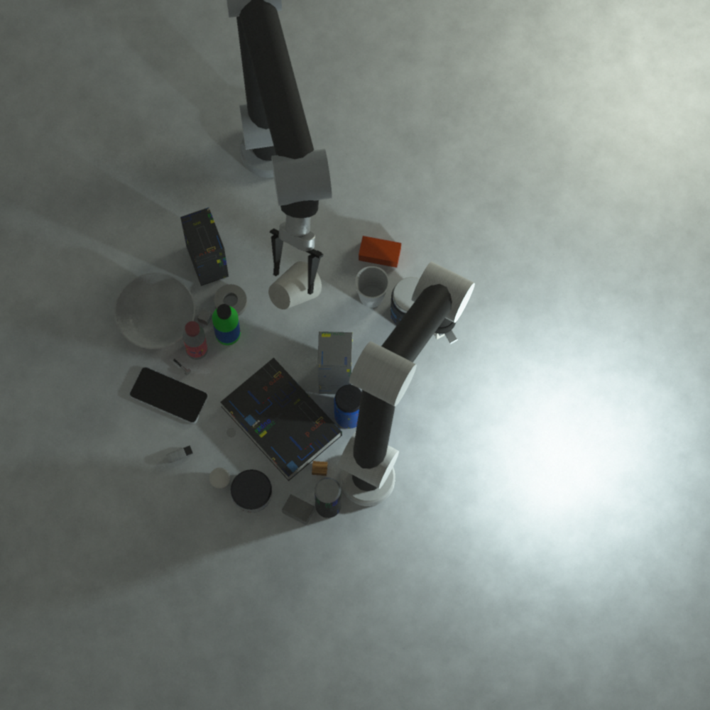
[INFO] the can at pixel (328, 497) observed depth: 13.4 feet.
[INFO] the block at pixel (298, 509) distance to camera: 13.7 feet.
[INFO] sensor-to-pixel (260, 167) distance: 14.5 feet.
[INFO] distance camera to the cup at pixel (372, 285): 14.3 feet.
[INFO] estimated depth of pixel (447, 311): 12.7 feet.
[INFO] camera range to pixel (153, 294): 14.2 feet.
